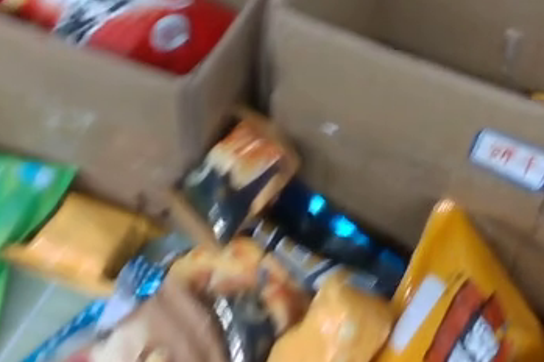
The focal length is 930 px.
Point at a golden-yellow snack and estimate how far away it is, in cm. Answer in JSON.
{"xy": [81, 248], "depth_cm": 53.4}
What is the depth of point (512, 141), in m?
0.427
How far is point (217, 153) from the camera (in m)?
0.505
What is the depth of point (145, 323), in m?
0.469
